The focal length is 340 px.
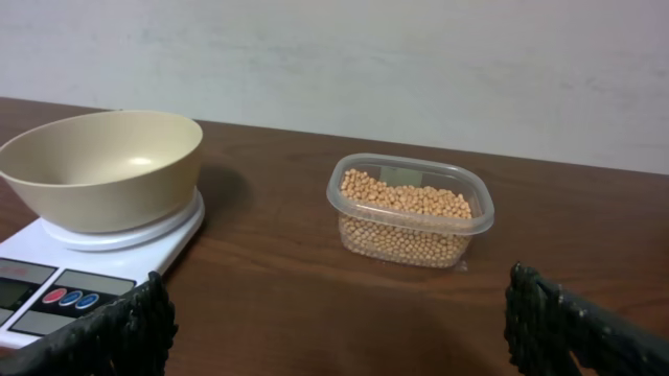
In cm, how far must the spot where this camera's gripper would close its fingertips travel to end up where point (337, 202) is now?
22.0

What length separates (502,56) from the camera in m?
0.53

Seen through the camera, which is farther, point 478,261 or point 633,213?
point 633,213

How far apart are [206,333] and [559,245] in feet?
1.27

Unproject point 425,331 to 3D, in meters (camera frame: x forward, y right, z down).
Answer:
(0.281, 0.079, 0.121)

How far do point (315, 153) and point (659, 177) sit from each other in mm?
578

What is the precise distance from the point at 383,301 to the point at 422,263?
0.06 meters

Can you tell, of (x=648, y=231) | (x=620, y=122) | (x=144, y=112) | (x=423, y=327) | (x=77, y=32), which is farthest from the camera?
(x=77, y=32)

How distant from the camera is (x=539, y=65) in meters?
0.52

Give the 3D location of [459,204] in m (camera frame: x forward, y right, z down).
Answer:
(0.353, 0.134, 0.019)

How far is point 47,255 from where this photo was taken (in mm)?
297

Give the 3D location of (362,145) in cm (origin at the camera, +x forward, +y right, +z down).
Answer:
(59.5, 5.4, -7.1)

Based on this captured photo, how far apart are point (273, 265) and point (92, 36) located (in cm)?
56.0

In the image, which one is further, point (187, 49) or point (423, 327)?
point (187, 49)

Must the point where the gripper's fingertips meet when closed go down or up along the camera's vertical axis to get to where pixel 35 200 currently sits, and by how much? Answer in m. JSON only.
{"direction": "up", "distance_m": 0.024}

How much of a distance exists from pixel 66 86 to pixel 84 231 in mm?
526

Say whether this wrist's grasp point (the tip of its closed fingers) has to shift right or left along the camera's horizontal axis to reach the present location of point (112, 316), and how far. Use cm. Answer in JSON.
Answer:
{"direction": "left", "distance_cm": 4.9}

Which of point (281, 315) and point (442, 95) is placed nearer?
point (281, 315)

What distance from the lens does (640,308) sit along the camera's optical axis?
0.32m

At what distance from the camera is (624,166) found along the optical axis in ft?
1.92

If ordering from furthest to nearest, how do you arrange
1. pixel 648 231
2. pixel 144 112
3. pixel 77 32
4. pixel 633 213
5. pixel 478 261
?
pixel 77 32
pixel 633 213
pixel 648 231
pixel 144 112
pixel 478 261

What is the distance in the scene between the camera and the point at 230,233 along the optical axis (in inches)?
14.60

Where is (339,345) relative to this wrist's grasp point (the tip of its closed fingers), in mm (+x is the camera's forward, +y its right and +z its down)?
(171, 6, 90)

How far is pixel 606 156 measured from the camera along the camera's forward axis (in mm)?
581

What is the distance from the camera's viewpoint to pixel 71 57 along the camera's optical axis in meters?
0.62

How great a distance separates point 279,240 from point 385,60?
0.35 m

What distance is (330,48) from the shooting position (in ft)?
1.81
